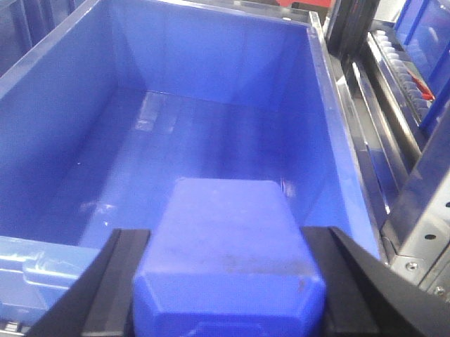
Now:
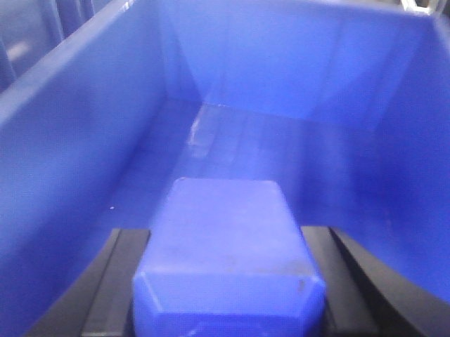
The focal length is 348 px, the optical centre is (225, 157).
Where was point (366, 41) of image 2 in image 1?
[265, 44]
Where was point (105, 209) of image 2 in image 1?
[72, 165]
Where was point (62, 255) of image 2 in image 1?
[46, 189]
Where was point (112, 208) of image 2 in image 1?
[78, 163]
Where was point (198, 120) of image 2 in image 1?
[145, 103]
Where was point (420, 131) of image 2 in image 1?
[296, 104]
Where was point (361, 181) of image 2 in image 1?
[265, 144]
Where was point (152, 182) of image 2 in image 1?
[108, 147]
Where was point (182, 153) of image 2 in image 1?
[132, 127]
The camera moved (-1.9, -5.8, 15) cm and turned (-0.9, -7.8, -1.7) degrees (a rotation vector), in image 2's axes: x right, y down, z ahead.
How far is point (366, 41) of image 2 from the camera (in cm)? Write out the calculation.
Same point in image 1: (265, 44)
Lens distortion: small
With the camera's turn undone = (265, 44) rotated by (0.9, 7.8, 1.7) degrees = (318, 37)
Disparity in x = 318 − 366 = -48 px
Pixels from centre = 318 − 225 = 93 px
Depth = (focal length × move right − pixels from centre × move ahead) / disparity = (348 × (-1.9) − 93 × 15) / (-48) = (-661.2 − 1395) / (-48) = -2056.2 / (-48) = 42.8 cm
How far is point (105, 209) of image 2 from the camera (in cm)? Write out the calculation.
Same point in image 1: (72, 165)
Lens distortion: small
With the camera's turn undone = (72, 165) rotated by (0.9, 7.8, 1.7) degrees = (126, 156)
Disparity in y = 156 − 209 = -53 px
Pixels from centre = 156 − 157 = -1 px
Depth = (focal length × move down − pixels from centre × move ahead) / disparity = (348 × (-5.8) − (-1) × 15) / (-53) = (-2018.4 − (-15)) / (-53) = -2003.4 / (-53) = 37.8 cm
